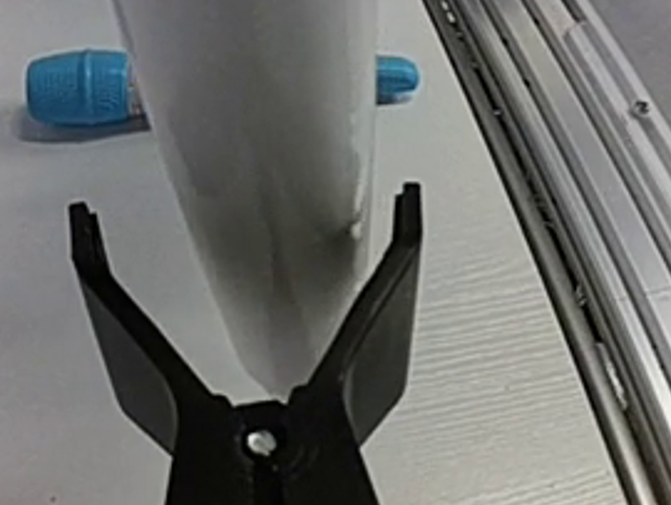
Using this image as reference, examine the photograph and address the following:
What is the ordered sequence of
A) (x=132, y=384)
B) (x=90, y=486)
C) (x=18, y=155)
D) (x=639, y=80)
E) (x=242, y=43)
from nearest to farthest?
(x=242, y=43) → (x=132, y=384) → (x=90, y=486) → (x=18, y=155) → (x=639, y=80)

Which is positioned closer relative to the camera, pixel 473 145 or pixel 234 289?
pixel 234 289

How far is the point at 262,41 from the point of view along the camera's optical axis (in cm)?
9.0

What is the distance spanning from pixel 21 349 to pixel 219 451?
0.338m

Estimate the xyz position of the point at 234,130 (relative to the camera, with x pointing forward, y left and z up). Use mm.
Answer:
(101, 12, 15)

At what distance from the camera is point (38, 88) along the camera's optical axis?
1.537ft

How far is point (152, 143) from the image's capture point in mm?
492

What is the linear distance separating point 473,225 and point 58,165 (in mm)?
243

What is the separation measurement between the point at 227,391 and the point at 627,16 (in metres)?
0.384

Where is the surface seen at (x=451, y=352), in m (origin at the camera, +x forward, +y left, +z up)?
(0.420, -0.058, -0.050)

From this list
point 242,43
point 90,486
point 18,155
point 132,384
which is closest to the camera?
point 242,43

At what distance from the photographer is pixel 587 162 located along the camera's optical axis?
1.569 ft

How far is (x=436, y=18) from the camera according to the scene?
1.849 ft

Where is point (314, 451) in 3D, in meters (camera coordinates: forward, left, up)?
(0.105, 0.003, -0.025)

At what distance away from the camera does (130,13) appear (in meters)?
0.091

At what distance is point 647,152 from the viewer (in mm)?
482

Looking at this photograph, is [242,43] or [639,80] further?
[639,80]

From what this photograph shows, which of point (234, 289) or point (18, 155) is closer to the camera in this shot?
point (234, 289)

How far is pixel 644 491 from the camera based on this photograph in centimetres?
37.6

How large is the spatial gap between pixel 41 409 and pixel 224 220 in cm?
31.4

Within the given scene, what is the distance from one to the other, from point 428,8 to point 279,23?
0.507m

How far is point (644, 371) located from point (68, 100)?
35.0 cm

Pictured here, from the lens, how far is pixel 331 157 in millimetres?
113
